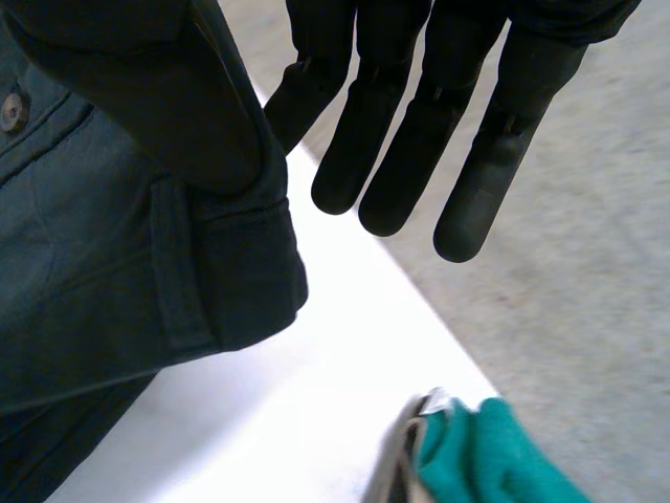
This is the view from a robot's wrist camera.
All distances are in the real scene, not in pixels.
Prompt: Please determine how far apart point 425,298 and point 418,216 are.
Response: 142 mm

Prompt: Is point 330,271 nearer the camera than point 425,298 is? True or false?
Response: true

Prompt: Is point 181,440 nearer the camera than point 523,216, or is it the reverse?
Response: point 181,440

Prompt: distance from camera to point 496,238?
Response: 635 mm

